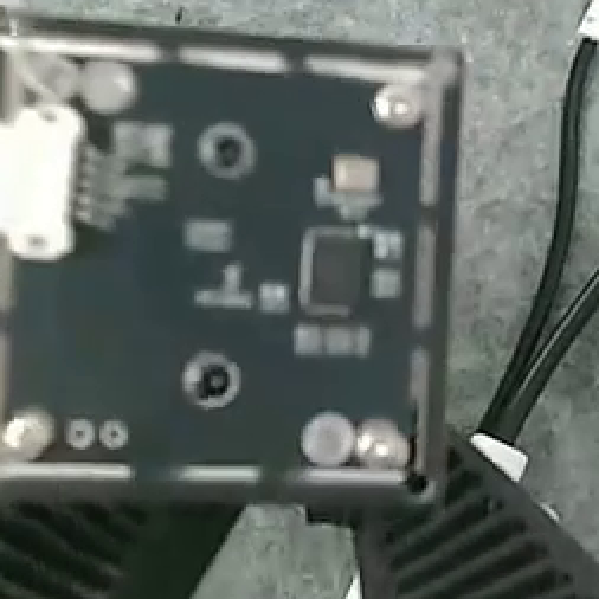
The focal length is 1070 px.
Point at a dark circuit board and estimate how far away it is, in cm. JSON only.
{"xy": [214, 256], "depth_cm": 8.8}
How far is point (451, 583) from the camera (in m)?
0.093
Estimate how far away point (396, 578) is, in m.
0.095
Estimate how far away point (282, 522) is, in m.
0.223
